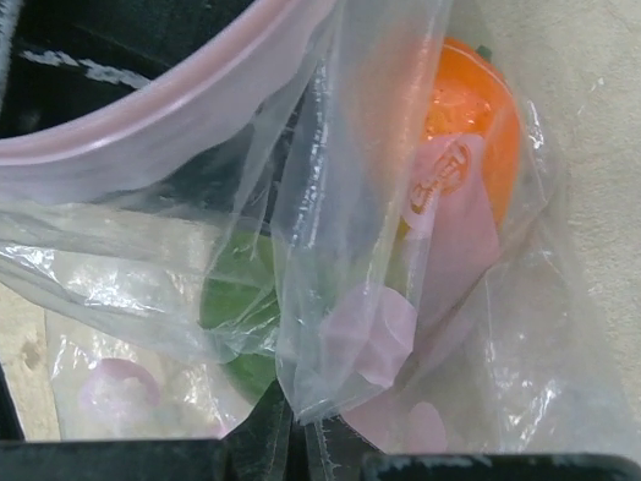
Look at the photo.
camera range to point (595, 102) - 15.7cm
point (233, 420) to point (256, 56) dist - 15.8cm
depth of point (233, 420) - 20.9cm
